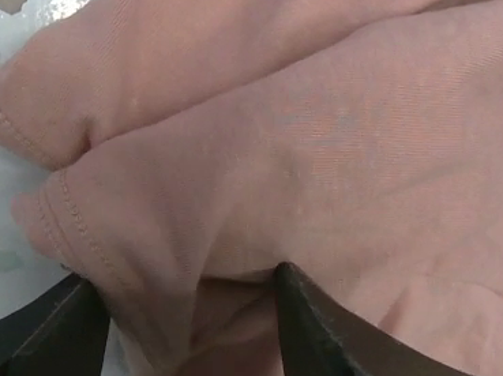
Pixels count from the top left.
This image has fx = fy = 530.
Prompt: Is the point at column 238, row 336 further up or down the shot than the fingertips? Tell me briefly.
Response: In the shot, the point at column 238, row 336 appears further down.

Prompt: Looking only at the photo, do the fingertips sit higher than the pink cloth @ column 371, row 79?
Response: no

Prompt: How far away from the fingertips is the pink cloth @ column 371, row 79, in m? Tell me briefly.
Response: roughly 0.070 metres

